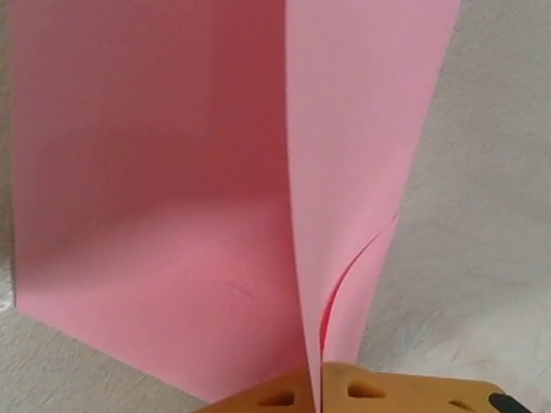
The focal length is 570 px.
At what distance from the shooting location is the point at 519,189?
21.0 centimetres

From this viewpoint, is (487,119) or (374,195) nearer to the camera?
(374,195)

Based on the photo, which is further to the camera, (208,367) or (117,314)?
(208,367)

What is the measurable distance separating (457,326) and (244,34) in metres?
0.178

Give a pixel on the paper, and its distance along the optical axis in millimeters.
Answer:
[146, 99], 91 millimeters

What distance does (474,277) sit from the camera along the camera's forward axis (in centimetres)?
22.1

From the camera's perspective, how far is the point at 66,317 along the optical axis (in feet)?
0.350

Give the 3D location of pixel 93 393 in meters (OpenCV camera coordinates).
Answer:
(-0.037, 0.038, 0.120)

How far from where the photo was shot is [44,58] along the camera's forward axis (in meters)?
0.081

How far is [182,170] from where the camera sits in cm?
10.2

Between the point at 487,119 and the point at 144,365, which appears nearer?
the point at 144,365

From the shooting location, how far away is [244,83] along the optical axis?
10.0cm

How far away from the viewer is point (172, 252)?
110mm

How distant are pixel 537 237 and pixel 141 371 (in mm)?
190

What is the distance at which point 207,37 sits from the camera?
0.301 feet

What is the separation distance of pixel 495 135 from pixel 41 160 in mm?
139

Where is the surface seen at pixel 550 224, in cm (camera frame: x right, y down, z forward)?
(12.5, 0.8, 25.0)
